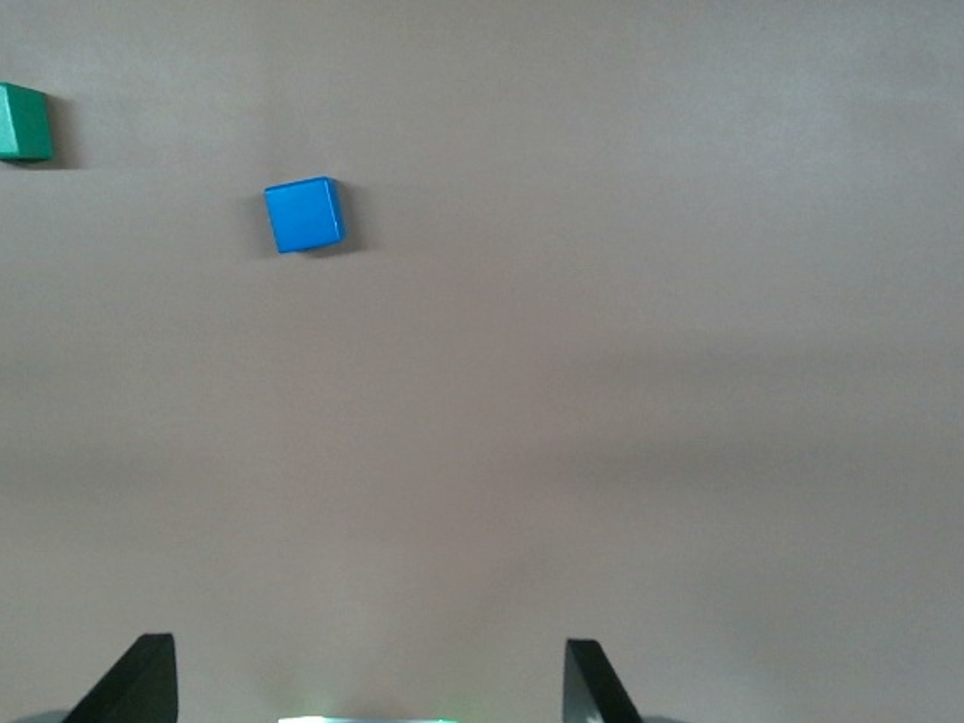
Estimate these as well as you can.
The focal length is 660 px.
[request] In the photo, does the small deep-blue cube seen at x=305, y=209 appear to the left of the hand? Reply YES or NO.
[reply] YES.
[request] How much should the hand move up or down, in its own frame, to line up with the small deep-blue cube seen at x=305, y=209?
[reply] The gripper should go 6.8 in up.
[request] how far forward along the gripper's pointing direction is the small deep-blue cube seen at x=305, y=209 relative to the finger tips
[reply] Roughly 14.2 in ahead of the tips.
